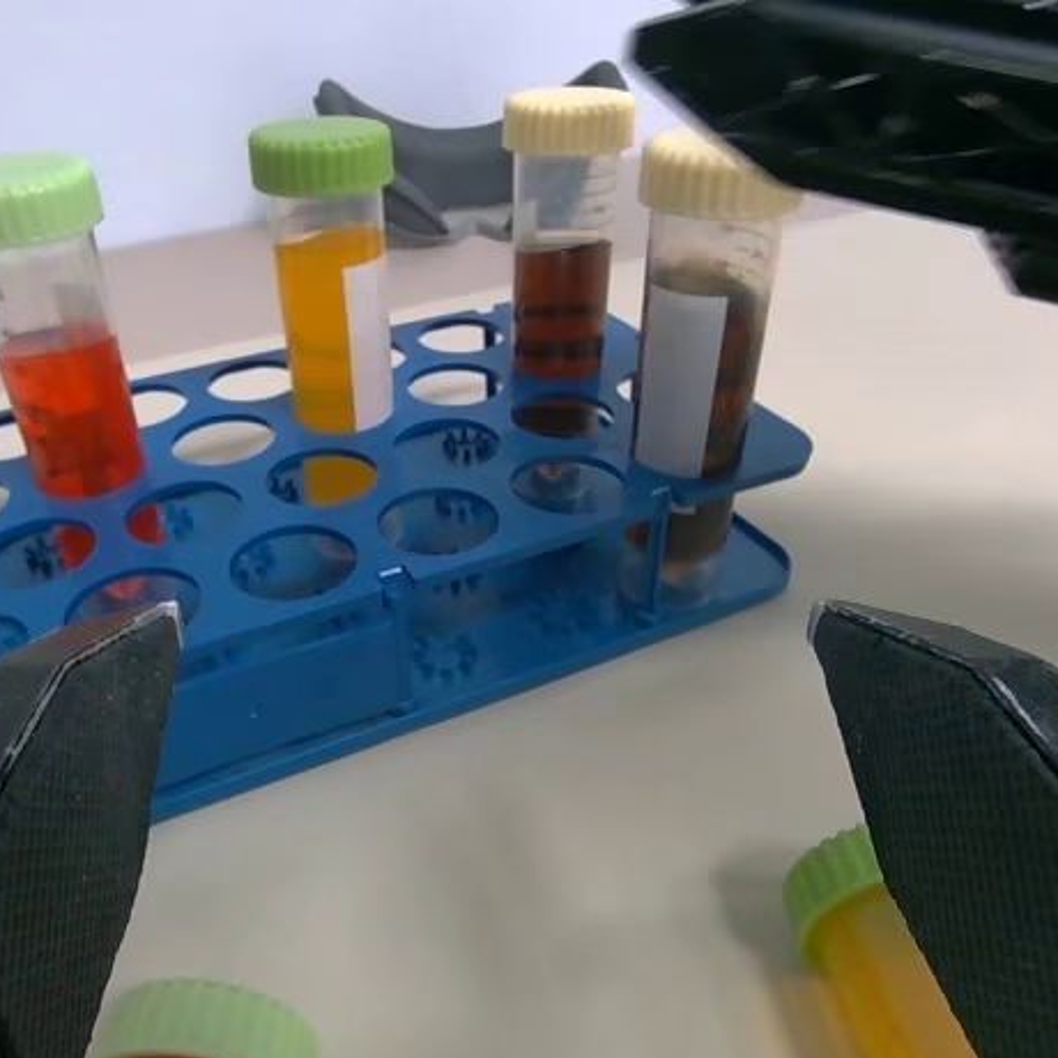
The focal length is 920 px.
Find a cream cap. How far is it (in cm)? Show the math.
Position in the image: (548, 120)
Edges: (504, 121), (633, 121)
Size in the image = 633 - 504 = 129 px
Physical size ≈ 3.3 cm
Distance = focal length × physical size / size in the image = 920 × 3.3 / 129 = 23.5 cm
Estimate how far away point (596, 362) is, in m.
0.267
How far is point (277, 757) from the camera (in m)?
0.207
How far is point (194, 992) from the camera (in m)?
0.137
